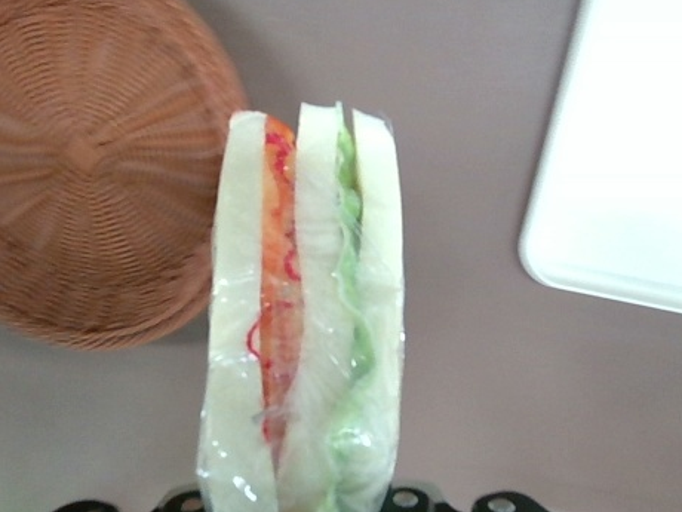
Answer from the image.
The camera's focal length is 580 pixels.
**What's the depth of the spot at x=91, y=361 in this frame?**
54.3 cm

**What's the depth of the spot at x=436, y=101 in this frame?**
42.7 cm

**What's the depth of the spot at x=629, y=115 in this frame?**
40.4 cm

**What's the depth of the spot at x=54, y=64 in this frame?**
45.1 cm

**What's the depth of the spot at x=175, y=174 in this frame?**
46.1 cm

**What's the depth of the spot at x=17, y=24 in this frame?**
44.2 cm

